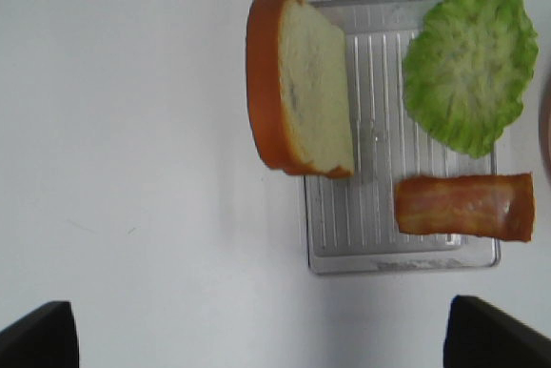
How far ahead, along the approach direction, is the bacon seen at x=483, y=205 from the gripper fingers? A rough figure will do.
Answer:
211mm
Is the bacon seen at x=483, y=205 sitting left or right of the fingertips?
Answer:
Right
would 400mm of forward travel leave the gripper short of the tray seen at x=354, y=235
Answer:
No
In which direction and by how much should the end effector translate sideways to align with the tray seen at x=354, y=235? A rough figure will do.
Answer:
79mm to the right
